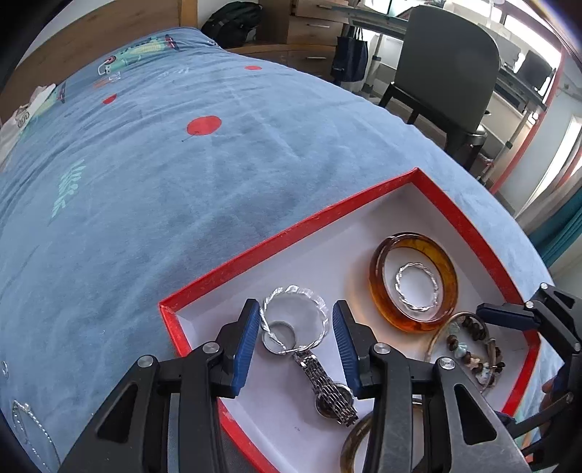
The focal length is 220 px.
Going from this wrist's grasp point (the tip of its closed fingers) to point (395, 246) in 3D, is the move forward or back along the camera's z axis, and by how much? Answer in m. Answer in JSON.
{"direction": "forward", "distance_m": 0.023}

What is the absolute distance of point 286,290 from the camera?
0.449 ft

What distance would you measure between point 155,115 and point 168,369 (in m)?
0.337

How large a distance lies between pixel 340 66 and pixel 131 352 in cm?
160.5

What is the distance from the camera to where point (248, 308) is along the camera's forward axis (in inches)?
4.17

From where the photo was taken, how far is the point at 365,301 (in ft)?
0.457

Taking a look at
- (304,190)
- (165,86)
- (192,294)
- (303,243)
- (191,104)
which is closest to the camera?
(192,294)

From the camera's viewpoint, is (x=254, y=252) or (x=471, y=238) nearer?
(x=254, y=252)

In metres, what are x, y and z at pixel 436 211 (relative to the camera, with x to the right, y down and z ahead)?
(0.117, -0.030, 0.158)

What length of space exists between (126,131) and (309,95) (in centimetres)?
28.3

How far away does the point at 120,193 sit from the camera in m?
0.163

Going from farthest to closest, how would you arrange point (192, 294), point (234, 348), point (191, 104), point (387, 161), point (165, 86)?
point (165, 86) > point (191, 104) > point (387, 161) > point (192, 294) > point (234, 348)

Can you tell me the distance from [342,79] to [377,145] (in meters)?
1.369

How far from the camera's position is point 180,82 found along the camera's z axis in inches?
12.45

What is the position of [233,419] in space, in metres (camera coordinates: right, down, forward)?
(-0.030, 0.081, 0.081)

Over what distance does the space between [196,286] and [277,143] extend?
166 millimetres

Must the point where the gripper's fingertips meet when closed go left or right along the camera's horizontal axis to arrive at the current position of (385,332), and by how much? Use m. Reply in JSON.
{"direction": "right", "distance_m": 0.059}

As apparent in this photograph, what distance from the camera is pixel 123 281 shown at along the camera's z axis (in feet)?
0.405

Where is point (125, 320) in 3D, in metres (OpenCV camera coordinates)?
(-0.112, 0.047, 0.110)

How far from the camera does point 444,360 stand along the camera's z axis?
0.063 meters

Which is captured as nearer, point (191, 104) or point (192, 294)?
point (192, 294)

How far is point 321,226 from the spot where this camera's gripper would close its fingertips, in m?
0.051

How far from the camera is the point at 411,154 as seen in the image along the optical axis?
0.762 feet

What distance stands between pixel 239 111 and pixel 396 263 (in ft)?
0.847

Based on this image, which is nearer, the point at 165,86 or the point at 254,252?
the point at 254,252

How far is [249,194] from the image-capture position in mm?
170

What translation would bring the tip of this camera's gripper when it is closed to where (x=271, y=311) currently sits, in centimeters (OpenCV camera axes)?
(-1.4, 0.3, 0.0)
